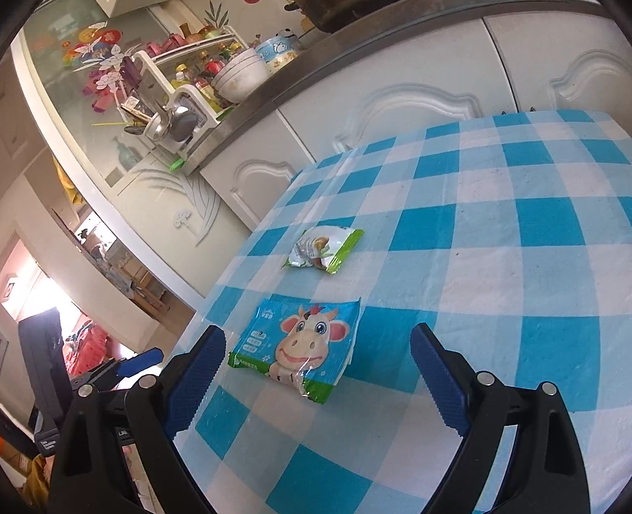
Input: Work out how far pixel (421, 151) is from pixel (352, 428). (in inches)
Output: They're about 12.7 in apart.
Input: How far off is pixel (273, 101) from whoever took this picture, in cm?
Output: 41.1 cm, roughly.
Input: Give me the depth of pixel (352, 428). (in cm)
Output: Around 12.2 cm.
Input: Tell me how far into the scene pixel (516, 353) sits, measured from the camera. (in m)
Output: Pixel (516, 353) sits about 0.097 m away.
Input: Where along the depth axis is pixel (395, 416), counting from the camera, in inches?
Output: Approximately 4.5 in.
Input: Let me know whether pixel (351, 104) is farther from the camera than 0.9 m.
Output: nope
